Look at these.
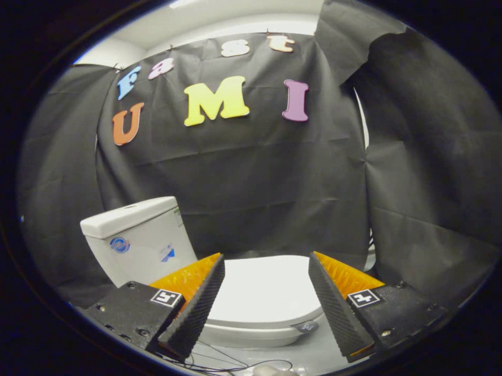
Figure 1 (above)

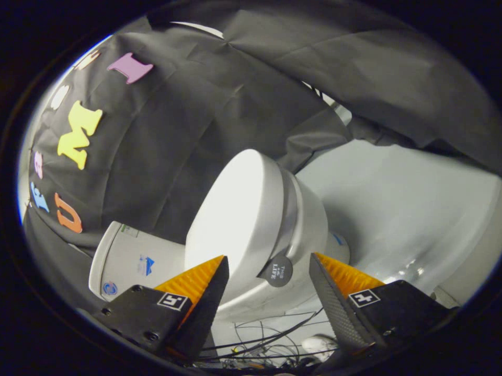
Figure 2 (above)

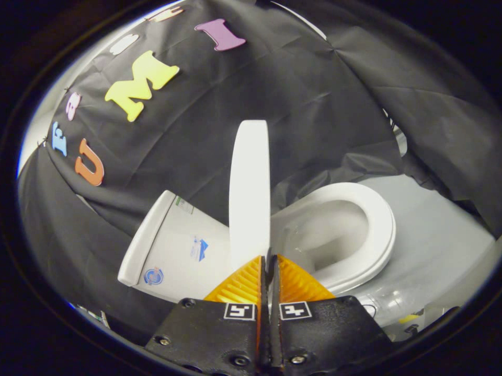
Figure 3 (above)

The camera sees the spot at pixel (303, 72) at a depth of 64.0 cm.
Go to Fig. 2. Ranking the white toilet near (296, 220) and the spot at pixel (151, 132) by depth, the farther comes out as the spot at pixel (151, 132).
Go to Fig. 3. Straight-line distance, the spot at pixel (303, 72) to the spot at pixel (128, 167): 116.5 cm.
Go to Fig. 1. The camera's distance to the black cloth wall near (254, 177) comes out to 101.1 cm.
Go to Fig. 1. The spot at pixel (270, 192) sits 103.7 cm from the camera.
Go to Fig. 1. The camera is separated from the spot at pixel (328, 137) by 86.7 cm.
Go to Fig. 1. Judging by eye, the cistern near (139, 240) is 35.4 cm from the camera.
